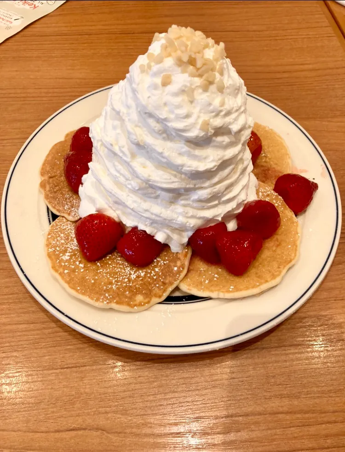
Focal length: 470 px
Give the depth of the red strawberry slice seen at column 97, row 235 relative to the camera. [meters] 0.349
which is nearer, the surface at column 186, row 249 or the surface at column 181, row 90 surface at column 181, row 90
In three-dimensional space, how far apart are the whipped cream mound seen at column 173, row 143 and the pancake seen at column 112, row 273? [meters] 0.111
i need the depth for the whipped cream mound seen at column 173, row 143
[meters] 0.312
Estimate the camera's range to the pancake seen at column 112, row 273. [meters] 0.356
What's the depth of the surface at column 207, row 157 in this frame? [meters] 0.317
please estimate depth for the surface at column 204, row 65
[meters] 0.296
